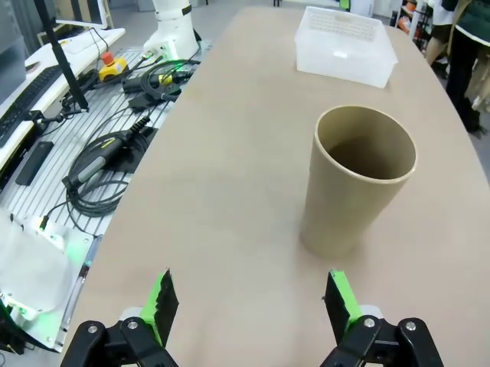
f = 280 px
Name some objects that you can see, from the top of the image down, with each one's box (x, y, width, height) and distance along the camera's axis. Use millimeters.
1. clear plastic container: [295, 7, 102, 81]; 631 mm
2. black keyboard: [0, 65, 62, 83]; 641 mm
3. beige cup: [301, 106, 115, 152]; 259 mm

